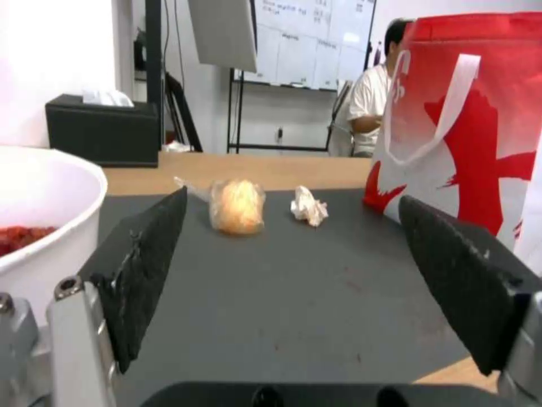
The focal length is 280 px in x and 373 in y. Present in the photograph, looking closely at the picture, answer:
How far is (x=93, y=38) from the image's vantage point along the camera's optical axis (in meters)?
0.621

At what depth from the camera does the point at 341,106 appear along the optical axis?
7.734ft

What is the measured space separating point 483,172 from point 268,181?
411mm

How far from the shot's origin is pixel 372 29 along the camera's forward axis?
3297mm

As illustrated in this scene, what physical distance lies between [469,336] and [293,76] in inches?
122.30

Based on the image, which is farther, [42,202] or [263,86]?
[263,86]

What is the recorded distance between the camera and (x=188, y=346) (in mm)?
263

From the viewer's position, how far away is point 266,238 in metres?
0.445

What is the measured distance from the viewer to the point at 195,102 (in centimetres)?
281.5

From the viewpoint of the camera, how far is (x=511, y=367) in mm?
71

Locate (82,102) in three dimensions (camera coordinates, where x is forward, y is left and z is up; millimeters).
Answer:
(580, 396, 163)

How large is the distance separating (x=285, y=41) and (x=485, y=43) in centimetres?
274.6

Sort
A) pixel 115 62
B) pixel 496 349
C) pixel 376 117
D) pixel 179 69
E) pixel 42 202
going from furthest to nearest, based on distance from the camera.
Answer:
pixel 179 69, pixel 376 117, pixel 115 62, pixel 42 202, pixel 496 349

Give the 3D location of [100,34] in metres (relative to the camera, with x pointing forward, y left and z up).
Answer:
(0.625, 0.385, 0.292)

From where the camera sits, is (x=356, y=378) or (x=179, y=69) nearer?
(x=356, y=378)

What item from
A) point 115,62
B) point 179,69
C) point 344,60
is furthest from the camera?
point 344,60

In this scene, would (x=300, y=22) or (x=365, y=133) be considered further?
(x=300, y=22)

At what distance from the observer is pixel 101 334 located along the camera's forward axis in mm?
75

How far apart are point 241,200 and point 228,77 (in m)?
2.642

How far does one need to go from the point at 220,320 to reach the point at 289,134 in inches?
122.78

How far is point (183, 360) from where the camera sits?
0.251 metres

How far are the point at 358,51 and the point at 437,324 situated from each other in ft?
11.185

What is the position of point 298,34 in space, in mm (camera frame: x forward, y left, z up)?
(2903, -324, 1356)
